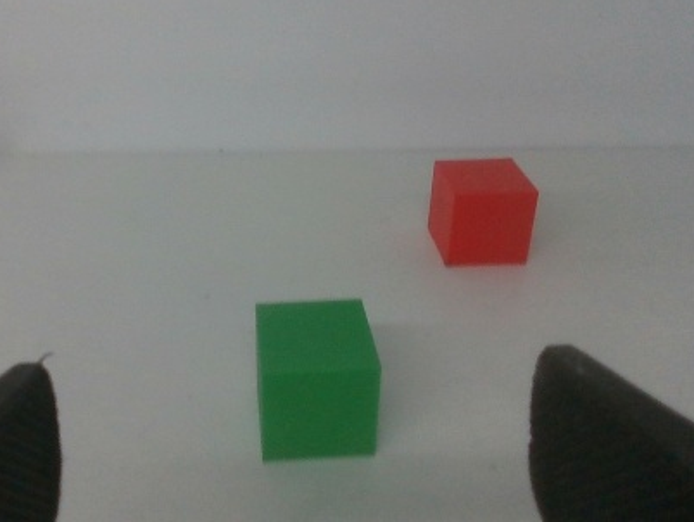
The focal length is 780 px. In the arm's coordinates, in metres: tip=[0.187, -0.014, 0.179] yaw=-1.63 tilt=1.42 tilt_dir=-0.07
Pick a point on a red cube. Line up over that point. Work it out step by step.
Red cube: at (482, 190)
Going straight down, the gripper lands: below the image
Error right in the image ≈ 0.131 m
Error up in the image ≈ 0.326 m
Image right, in the arm's axes = (cos(yaw), sin(yaw)) = (cos(-1.63), sin(-1.63)) = (-0.059, -0.998)
Image up, in the arm's axes = (-sin(yaw), cos(yaw)) = (0.998, -0.059)
Move = error right * image right + error up * image up = 0.131 * (-0.059, -0.998) + 0.326 * (0.998, -0.059) = (0.318, -0.150) m
Target = tip + move = (0.187, -0.014) + (0.318, -0.150) = (0.505, -0.164) m
Length of the move = sqrt(0.318^2 + (-0.150)^2) = 0.352 m
Lined up already (within 0.02 m)? 0.352 >= 0.02, so no
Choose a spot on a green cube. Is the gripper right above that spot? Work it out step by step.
Green cube: at (316, 350)
Going straight down, the gripper lands: below the image
Error right in the image ≈ 0.022 m
Error up in the image ≈ 0.177 m
Image right, in the arm's axes = (cos(yaw), sin(yaw)) = (cos(-1.63), sin(-1.63)) = (-0.059, -0.998)
Image up, in the arm's axes = (-sin(yaw), cos(yaw)) = (0.998, -0.059)
Move = error right * image right + error up * image up = 0.022 * (-0.059, -0.998) + 0.177 * (0.998, -0.059) = (0.175, -0.032) m
Target = tip + move = (0.187, -0.014) + (0.175, -0.032) = (0.362, -0.046) m
Length of the move = sqrt(0.175^2 + (-0.032)^2) = 0.178 m
Lined up (within 0.02 m)? 0.178 >= 0.02, so no
